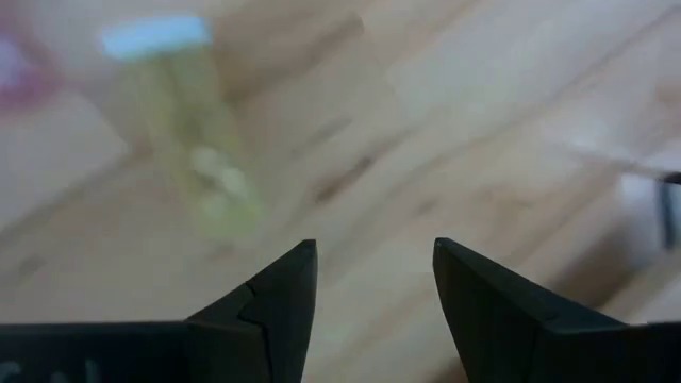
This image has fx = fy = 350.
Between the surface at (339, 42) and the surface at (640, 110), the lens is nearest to the surface at (339, 42).
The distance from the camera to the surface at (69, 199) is 10.8 cm.
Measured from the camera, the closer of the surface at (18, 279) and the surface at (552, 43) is the surface at (18, 279).
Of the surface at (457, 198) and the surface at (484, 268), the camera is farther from the surface at (457, 198).
